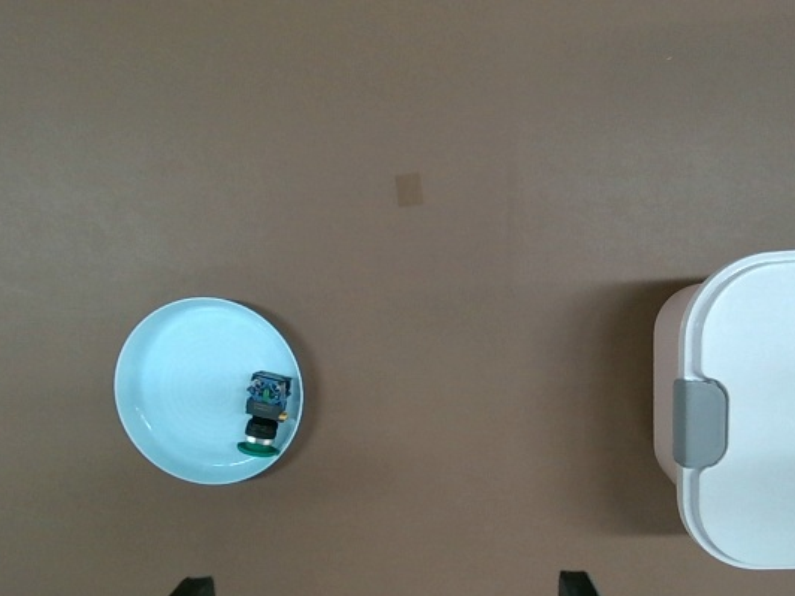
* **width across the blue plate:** 18.2 centimeters.
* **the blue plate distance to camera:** 56.9 centimeters.
